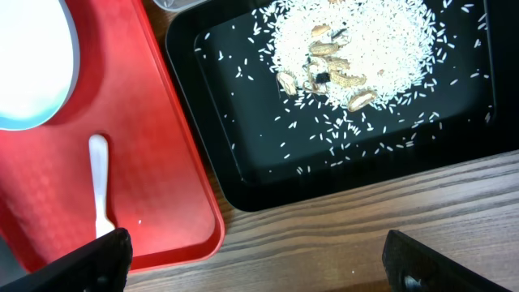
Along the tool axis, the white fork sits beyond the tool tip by 7 inches.
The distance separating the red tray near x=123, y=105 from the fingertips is 10 inches.
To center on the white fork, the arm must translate left.
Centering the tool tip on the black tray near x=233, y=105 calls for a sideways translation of 1 inch to the left.
